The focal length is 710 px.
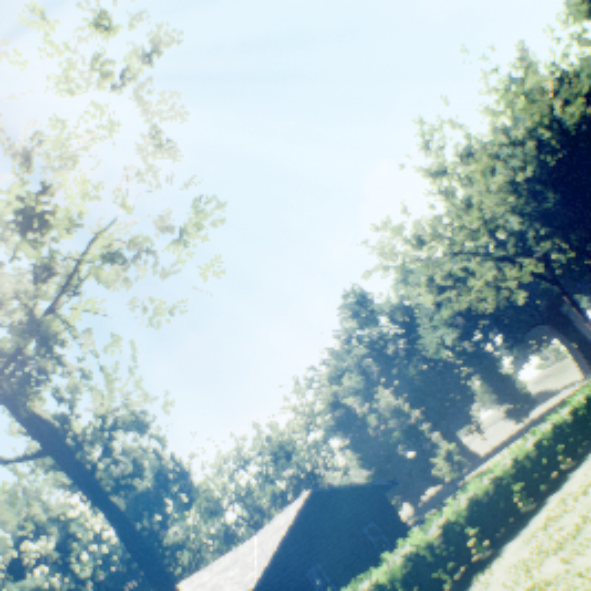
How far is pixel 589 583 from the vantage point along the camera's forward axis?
16173 millimetres

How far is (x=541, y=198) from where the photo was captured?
4473cm

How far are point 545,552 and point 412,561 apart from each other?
6.49 meters

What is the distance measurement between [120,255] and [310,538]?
2144 cm

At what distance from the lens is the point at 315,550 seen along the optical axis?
34232 millimetres

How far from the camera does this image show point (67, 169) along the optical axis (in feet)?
65.1

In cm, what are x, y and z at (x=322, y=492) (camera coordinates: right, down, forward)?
(131, 1048, 3695)

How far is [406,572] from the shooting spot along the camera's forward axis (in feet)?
86.9

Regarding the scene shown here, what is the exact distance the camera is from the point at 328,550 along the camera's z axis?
34.7 metres

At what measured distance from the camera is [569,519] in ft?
79.9

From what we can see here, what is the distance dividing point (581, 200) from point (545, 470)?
59.1 feet

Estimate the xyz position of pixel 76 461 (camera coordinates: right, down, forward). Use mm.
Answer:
(-6308, 4791, 19677)

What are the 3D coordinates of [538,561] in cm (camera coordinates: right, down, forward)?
(735, 814, 2160)

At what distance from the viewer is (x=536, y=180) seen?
48362mm

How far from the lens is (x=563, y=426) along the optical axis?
41.1 metres
